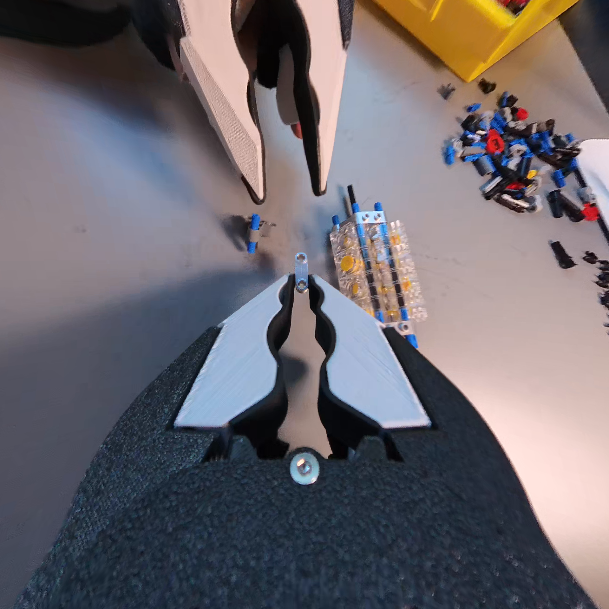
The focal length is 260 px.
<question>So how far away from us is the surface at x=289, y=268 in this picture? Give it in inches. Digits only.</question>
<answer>6.8</answer>
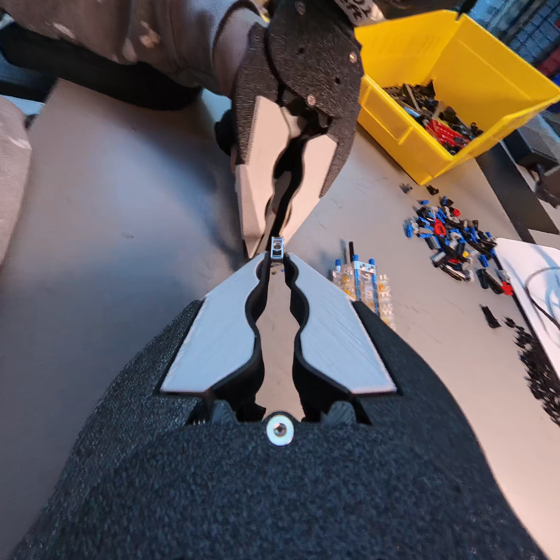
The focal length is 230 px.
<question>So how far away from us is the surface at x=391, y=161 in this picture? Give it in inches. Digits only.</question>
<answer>13.0</answer>
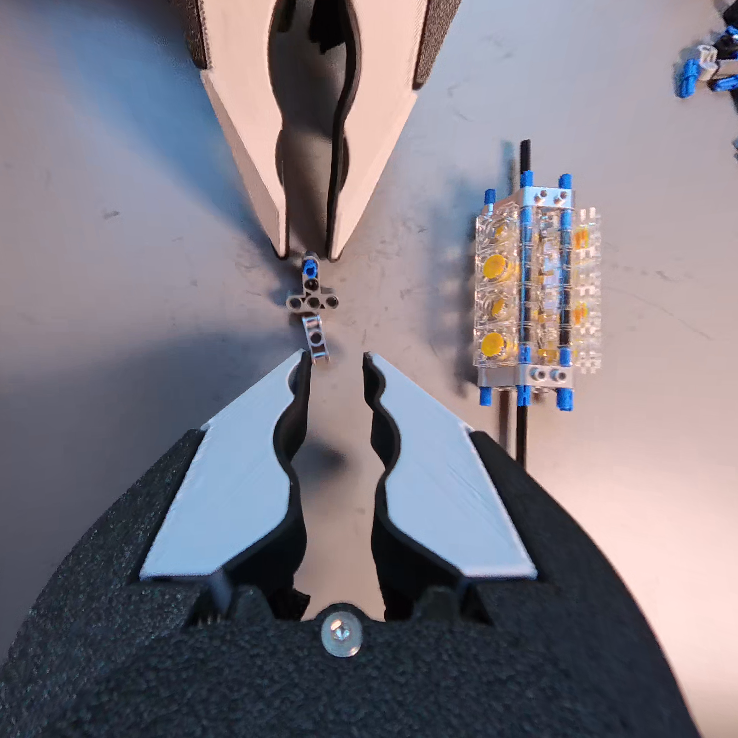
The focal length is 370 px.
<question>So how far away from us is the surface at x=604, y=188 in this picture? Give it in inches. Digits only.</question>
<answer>7.6</answer>
